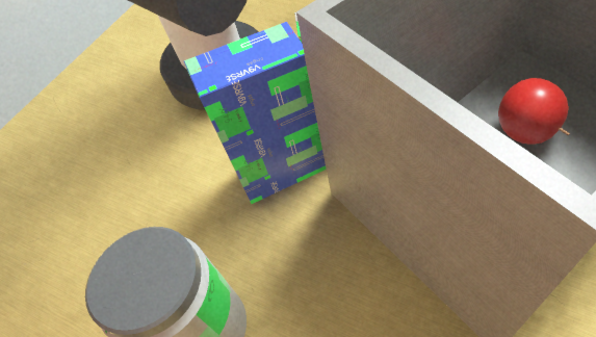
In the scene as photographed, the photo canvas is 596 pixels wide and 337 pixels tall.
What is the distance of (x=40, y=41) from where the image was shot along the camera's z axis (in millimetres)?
715

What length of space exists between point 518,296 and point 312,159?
9.14 inches

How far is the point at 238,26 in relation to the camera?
565 millimetres

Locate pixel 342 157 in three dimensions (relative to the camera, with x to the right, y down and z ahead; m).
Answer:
(0.036, -0.009, 0.370)

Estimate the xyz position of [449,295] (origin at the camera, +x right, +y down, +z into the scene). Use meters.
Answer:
(0.120, 0.101, 0.366)

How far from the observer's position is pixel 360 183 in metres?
0.374

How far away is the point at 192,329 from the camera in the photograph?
31.2 cm

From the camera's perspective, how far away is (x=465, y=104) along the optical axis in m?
0.490

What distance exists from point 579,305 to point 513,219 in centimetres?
20.8

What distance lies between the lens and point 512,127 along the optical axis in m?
0.424

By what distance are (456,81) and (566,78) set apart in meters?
0.141

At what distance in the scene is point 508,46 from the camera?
1.598 ft

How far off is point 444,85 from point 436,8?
0.112m

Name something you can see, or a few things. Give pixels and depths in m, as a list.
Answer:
- box (261, 109): 0.371 m
- jar (165, 302): 0.292 m

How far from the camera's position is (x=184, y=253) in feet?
1.008
